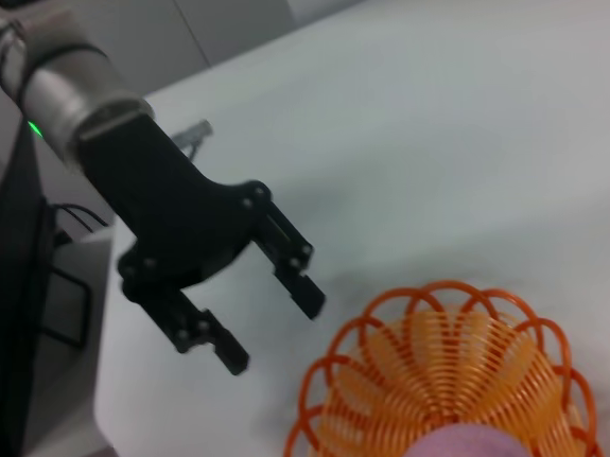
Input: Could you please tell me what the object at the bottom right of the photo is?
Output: It is an orange woven basket with a looped rim.
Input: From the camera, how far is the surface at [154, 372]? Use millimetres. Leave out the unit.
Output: 407
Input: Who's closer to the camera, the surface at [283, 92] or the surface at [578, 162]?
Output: surface at [578, 162]
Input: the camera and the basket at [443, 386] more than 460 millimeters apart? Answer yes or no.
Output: no
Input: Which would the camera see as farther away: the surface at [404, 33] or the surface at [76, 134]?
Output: surface at [404, 33]
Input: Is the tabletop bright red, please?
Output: No, the tabletop is white or pale grey.
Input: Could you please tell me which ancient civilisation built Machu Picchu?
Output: Machu Picchu was built by the Inca civilisation.
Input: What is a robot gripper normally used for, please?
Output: Grasping and moving objects
